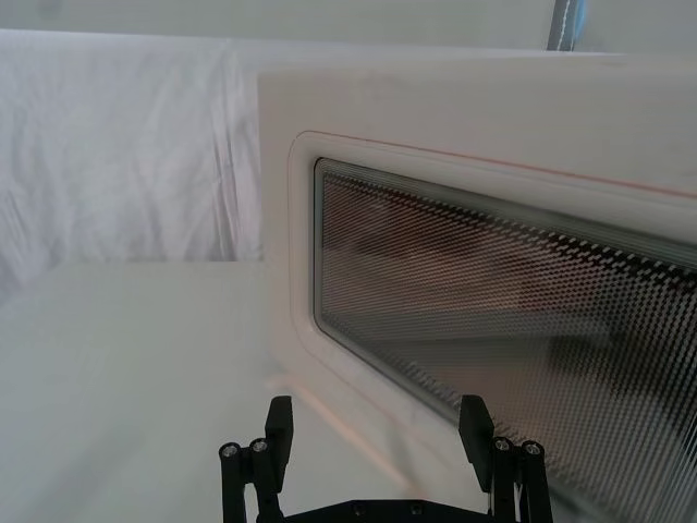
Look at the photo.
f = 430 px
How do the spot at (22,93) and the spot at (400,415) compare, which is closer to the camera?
The spot at (400,415)

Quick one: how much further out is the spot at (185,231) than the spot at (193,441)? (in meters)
~0.340 m

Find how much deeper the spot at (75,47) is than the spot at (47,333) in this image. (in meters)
~0.135 m

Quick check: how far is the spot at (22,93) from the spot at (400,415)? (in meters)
~0.655 m

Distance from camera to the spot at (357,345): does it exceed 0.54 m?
No

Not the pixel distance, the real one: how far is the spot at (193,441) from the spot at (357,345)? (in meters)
~0.148 m

